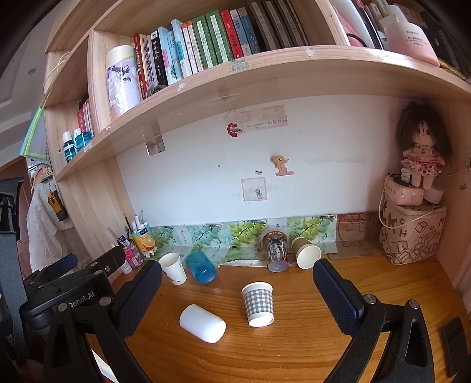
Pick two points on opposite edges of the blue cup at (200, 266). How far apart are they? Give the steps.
Real size ≈ 6.8 cm
Edges: (191, 273), (210, 260)
Size in pixels = sqrt((210 - 191)^2 + (273 - 260)^2) = 23 px
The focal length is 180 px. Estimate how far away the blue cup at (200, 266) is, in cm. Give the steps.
Depth = focal length * real size / size in pixels = 180 * 6.8 / 23 = 53.2 cm
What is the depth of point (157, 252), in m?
0.713
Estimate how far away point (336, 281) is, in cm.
8.1
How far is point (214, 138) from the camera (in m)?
0.496
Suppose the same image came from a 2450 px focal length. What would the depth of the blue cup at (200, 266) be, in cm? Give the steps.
Depth = focal length * real size / size in pixels = 2450 * 6.8 / 23 = 724.3 cm
